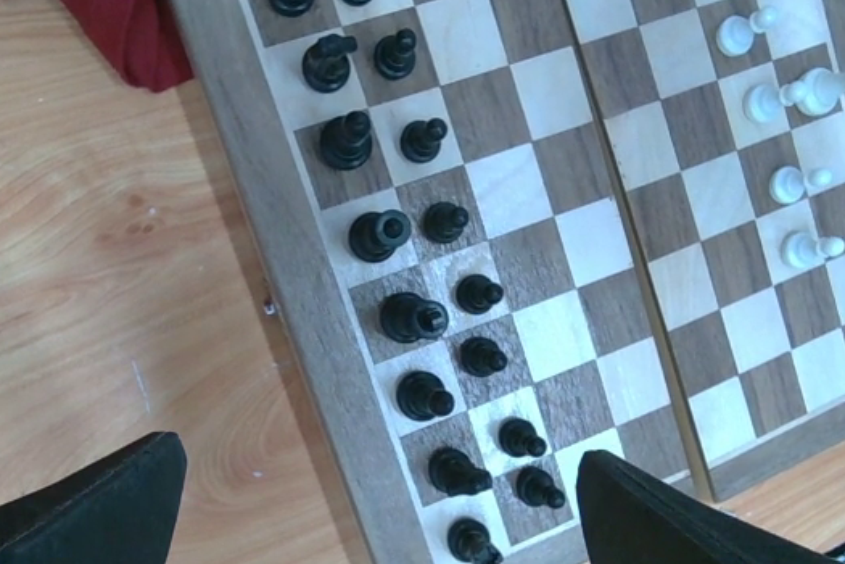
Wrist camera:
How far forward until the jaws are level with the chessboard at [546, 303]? 0.122 m
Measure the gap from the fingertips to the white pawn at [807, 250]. 0.249 m
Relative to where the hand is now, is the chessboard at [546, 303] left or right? Right
